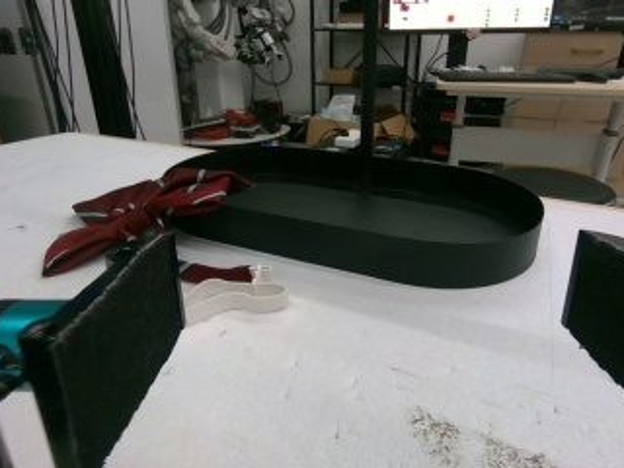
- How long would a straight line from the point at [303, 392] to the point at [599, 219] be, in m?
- Estimated: 0.294 metres.
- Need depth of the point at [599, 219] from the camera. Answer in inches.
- Close to 13.1 inches.
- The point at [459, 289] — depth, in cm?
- Roughly 24.4 centimetres.
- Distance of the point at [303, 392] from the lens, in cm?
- Looks like 17.5 centimetres.
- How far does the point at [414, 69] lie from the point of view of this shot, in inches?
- The point at [414, 69] sits about 119.4 inches away.
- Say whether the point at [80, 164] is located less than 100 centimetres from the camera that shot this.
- yes
